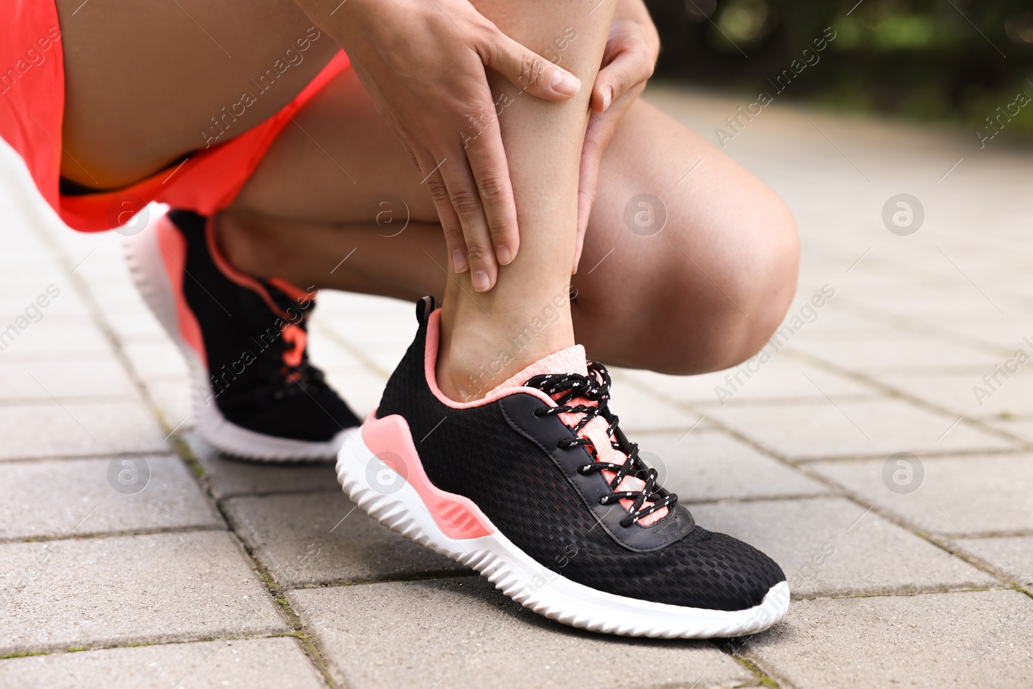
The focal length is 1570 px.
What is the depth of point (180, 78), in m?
0.92
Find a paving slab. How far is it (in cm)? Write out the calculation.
Position in the image: (840, 547)
Endpoints: (691, 511), (1001, 585)
Apparent span = sqrt((1001 - 691)^2 + (585 - 511)^2) = 319 px
Real span ≈ 19.4 cm
Distance = focal length * real span / apparent span = 1570 * 19.4 / 319 = 95.5 cm
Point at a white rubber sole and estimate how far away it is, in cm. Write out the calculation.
Position in the image: (532, 573)
Endpoints: (337, 476), (764, 628)
Apparent span = sqrt((764 - 337)^2 + (628 - 476)^2) = 453 px
Real span ≈ 24.0 cm
Distance = focal length * real span / apparent span = 1570 * 24.0 / 453 = 83.2 cm
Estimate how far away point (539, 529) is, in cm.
83.8
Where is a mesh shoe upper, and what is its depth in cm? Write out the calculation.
Position in the image: (563, 505)
Endpoints: (383, 397), (746, 607)
Apparent span = sqrt((746 - 383)^2 + (607 - 397)^2) = 419 px
Real span ≈ 22.4 cm
Distance = focal length * real span / apparent span = 1570 * 22.4 / 419 = 83.9 cm
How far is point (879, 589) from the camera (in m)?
0.89
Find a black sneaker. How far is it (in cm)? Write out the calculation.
Position in the image: (551, 502)
Endpoints: (380, 409), (774, 623)
Apparent span = sqrt((774 - 380)^2 + (623 - 409)^2) = 448 px
Real span ≈ 24.1 cm
Distance = focal length * real span / apparent span = 1570 * 24.1 / 448 = 84.5 cm
